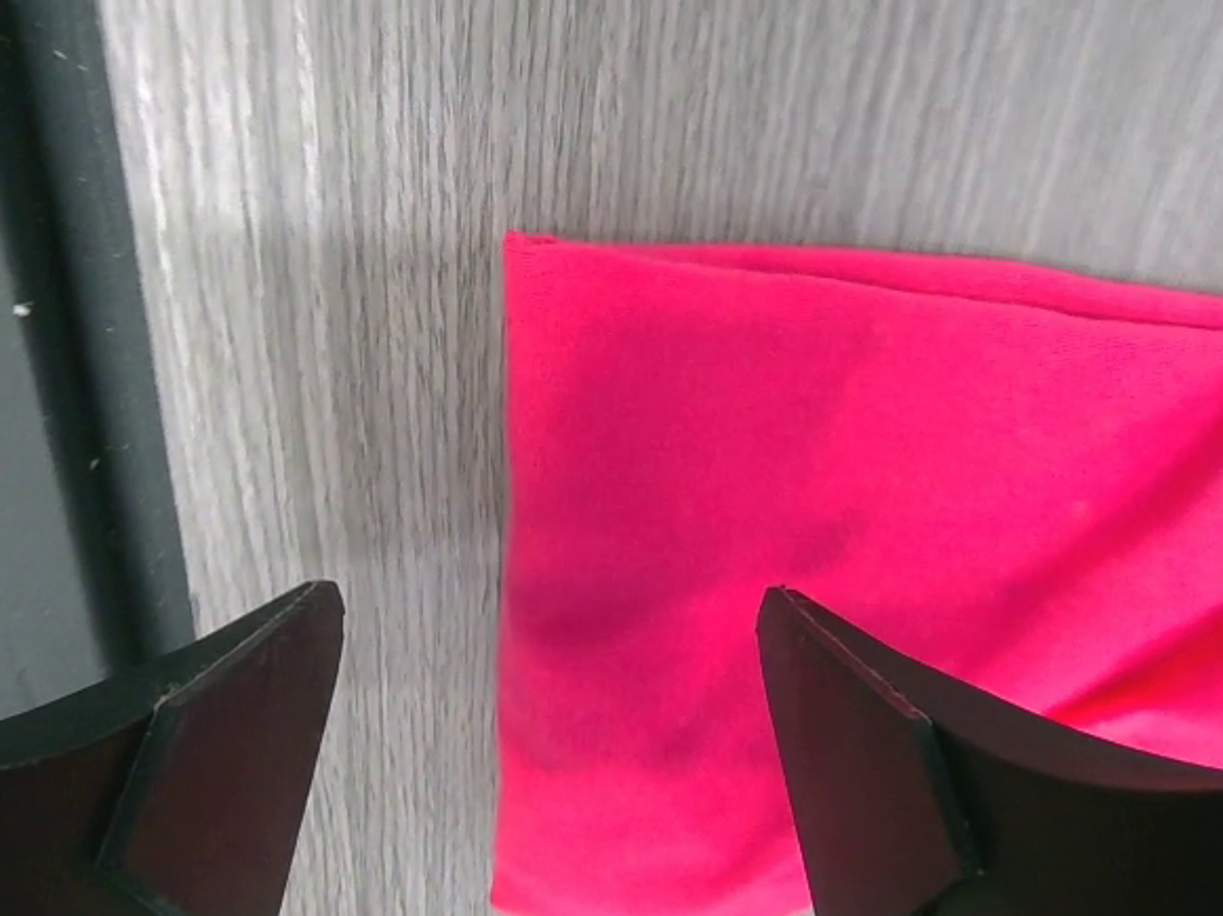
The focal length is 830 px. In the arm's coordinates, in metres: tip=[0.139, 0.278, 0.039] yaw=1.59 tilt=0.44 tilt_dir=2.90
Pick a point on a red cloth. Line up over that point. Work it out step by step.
Red cloth: pixel (967, 451)
Where the gripper would land: (537, 562)
Error right in the picture ≈ 0.084 m
Error up in the picture ≈ 0.021 m
Picture right, in the arm's axes = (cos(yaw), sin(yaw)) = (cos(1.59), sin(1.59)) = (-0.019, 1.000)
Picture up, in the arm's axes = (-sin(yaw), cos(yaw)) = (-1.000, -0.019)
Move = error right * picture right + error up * picture up = 0.084 * (-0.019, 1.000) + 0.021 * (-1.000, -0.019) = (-0.023, 0.084) m
New position = tip + move = (0.139, 0.278) + (-0.023, 0.084) = (0.116, 0.362) m
Length of the move = sqrt((-0.023)^2 + 0.084^2) = 0.087 m
Lined up before moving (within 0.02 m)? 0.087 >= 0.02, so no
